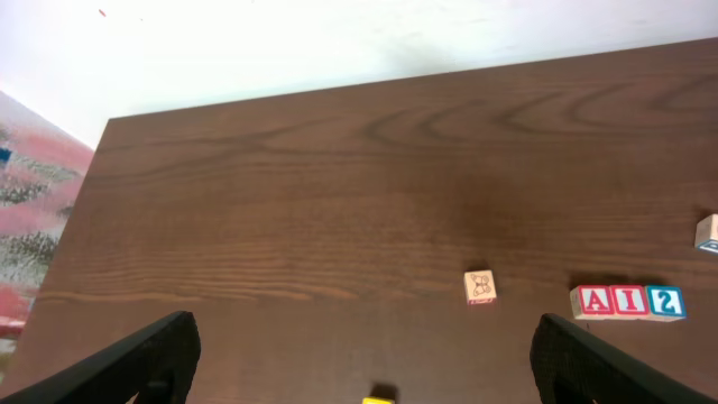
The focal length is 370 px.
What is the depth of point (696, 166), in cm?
43.8
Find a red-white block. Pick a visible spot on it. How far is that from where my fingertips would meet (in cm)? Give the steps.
Where the fingertips would meet: pixel (358, 331), depth: about 9.5 cm
Red-white block: pixel (591, 301), depth: about 37.2 cm
Forward = object depth - fingertip depth = 37.2 - 9.5 = 27.7 cm
Right of the fingertips: about 23.7 cm
Down from the fingertips: about 6.9 cm
Total distance = sqrt(forward^2 + right^2 + down^2) = sqrt(27.7^2 + 23.7^2 + 6.9^2) = 37.1 cm
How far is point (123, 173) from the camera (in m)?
0.638
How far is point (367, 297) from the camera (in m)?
0.454
